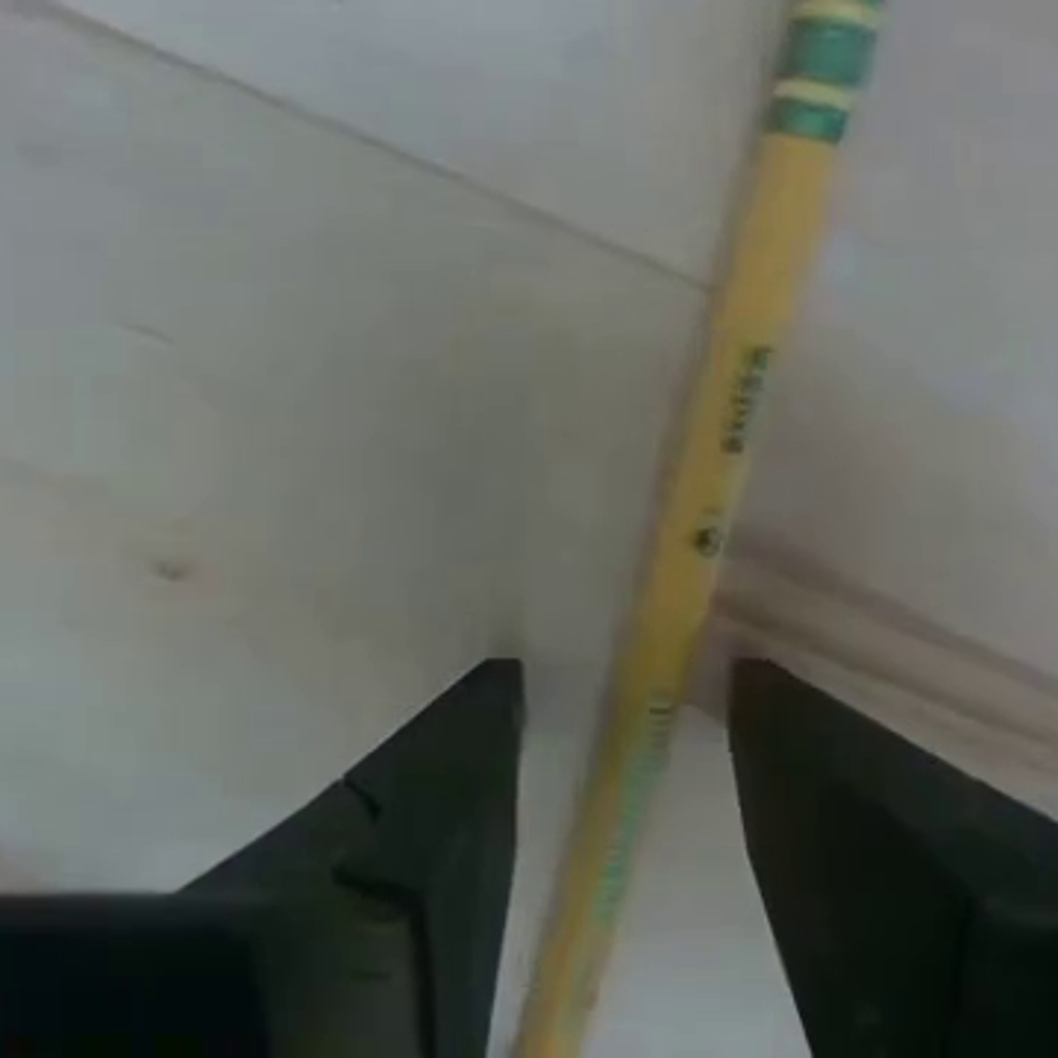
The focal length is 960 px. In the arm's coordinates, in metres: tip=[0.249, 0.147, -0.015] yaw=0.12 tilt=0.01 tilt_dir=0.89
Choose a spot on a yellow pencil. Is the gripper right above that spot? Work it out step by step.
Yellow pencil: pixel (709, 530)
Going straight down, the gripper lands at: (626, 691)
Gap right in the image ~ 0.008 m
Gap up in the image ~ 0.020 m
Image right, in the arm's axes = (cos(yaw), sin(yaw)) = (cos(0.12), sin(0.12)) = (0.993, 0.120)
Image up, in the arm's axes = (-sin(yaw), cos(yaw)) = (-0.120, 0.993)
Move = gap right * image right + gap up * image up = 0.008 * (0.993, 0.120) + 0.020 * (-0.120, 0.993) = (0.006, 0.021) m
Target = tip + move = (0.249, 0.147) + (0.006, 0.021) = (0.255, 0.168) m
Distance to move = sqrt(0.006**2 + 0.021**2) = 0.022 m
Lined up (within 0.02 m)? 0.022 >= 0.02, so no
